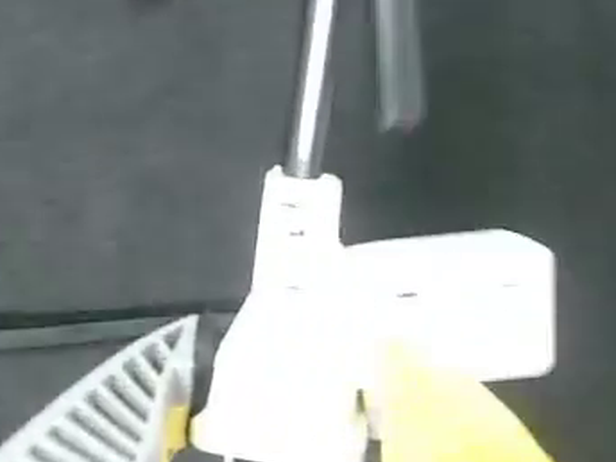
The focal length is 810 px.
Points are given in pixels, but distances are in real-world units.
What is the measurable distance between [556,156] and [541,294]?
3.8cm

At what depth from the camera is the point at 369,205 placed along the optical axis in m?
0.19

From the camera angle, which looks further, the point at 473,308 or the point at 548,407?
the point at 548,407

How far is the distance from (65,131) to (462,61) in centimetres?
9.1

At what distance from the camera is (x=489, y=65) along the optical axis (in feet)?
0.62

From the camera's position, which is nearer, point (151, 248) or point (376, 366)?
point (376, 366)

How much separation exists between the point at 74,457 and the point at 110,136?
0.311ft

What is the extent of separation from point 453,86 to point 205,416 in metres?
0.11

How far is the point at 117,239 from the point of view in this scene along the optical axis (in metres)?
0.18

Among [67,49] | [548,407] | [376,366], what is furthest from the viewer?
[548,407]

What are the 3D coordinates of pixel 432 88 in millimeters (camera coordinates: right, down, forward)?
(29, -33, 188)

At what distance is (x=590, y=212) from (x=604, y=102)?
1.03 inches

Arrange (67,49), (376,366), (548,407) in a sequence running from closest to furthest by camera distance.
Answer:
(376,366)
(67,49)
(548,407)

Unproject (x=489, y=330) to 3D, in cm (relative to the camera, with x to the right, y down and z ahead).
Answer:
(3.8, 2.1, 17.5)

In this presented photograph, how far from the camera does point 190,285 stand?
0.595ft

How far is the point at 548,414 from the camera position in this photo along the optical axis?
20.3cm

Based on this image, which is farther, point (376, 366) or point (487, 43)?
point (487, 43)

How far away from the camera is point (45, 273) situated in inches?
6.88

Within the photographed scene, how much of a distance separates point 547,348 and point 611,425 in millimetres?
44

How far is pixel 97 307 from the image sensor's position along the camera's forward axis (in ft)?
0.58

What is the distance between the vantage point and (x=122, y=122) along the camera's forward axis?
0.17 m

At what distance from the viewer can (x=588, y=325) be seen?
0.665ft

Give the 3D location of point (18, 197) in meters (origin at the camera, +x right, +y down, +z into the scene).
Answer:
(-0.062, -0.007, 0.172)
